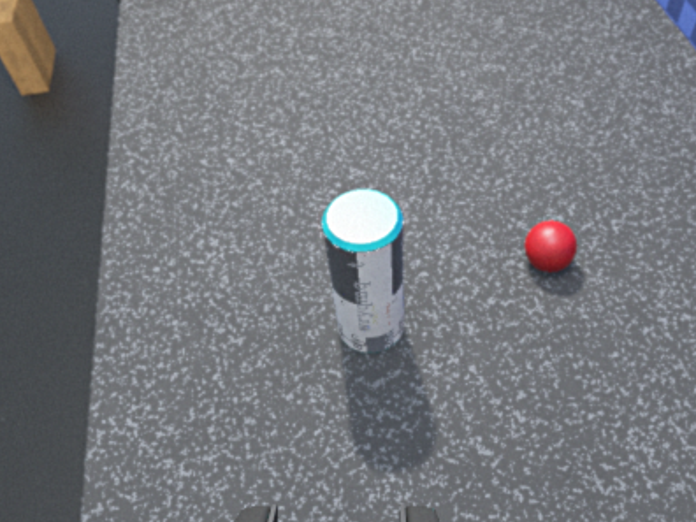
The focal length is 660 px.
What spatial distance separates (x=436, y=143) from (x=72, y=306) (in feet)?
4.459

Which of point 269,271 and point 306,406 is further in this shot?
point 269,271

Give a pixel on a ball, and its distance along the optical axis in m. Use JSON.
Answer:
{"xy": [551, 246], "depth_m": 0.524}

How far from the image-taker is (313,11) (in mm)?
825

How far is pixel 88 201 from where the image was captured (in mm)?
1975

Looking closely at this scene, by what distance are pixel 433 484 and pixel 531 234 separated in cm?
21.7

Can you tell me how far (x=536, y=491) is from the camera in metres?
0.442

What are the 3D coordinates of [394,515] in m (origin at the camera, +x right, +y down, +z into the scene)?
(0.032, 0.171, 0.440)

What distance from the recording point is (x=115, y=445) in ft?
1.600

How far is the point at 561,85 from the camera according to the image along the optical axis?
70.7 cm

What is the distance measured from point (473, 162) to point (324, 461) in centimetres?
32.7

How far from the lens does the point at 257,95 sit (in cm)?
72.9

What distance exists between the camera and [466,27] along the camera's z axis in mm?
784

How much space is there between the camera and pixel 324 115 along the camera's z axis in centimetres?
70.1

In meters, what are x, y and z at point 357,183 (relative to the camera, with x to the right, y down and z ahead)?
(0.010, -0.074, 0.636)

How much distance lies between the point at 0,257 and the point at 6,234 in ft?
0.273

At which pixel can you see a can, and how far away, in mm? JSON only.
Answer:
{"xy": [366, 268], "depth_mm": 429}
